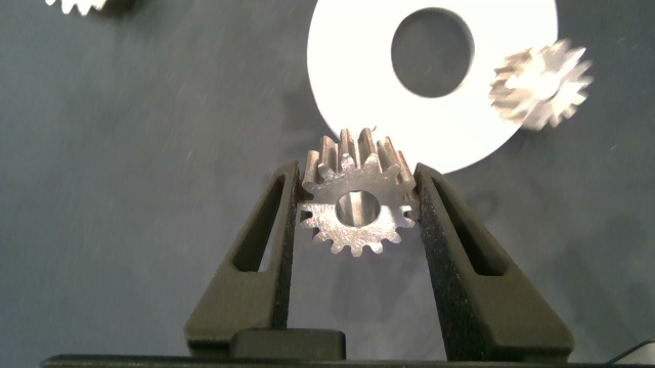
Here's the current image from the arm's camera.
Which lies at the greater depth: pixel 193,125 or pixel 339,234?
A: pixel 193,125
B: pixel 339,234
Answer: A
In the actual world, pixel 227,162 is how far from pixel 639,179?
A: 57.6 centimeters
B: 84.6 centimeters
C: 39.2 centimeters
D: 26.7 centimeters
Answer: D
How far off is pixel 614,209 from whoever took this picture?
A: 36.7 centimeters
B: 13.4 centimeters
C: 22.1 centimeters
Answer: C
